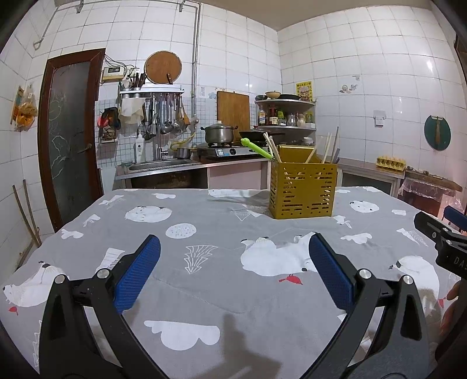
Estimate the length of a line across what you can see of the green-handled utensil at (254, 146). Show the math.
Physical size ~ 8.2 cm
Edges: (241, 139), (272, 156)
Apparent size = sqrt((272 - 241)**2 + (156 - 139)**2) = 35 px
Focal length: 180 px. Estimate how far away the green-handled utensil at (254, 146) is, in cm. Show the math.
Depth = focal length * physical size / apparent size = 180 * 8.2 / 35 = 42.2 cm
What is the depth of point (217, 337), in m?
0.131
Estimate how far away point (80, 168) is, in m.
1.152
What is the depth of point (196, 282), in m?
0.211
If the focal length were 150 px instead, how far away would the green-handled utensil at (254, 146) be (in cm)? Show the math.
Depth = focal length * physical size / apparent size = 150 * 8.2 / 35 = 35.1 cm
